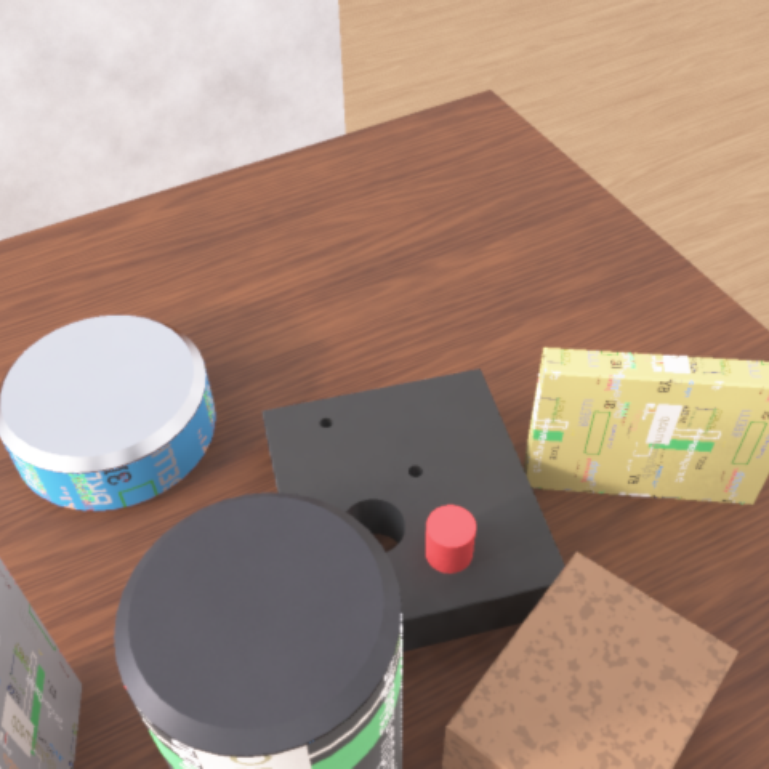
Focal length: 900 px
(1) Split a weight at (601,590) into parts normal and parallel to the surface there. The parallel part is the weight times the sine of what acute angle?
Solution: 0°
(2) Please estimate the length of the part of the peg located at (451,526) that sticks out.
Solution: 1.7 centimeters
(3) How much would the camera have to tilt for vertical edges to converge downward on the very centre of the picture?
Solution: 41°
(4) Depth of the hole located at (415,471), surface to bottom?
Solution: 0.6 centimeters
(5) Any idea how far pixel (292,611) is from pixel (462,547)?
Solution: 11.4 centimeters
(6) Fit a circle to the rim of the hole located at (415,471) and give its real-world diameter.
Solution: 0.6 centimeters
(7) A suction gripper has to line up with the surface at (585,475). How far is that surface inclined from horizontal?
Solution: 90°
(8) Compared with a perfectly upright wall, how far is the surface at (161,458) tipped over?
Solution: 0°
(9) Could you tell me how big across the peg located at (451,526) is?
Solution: 1.7 centimeters
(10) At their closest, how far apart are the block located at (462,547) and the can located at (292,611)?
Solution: 0.3 centimeters
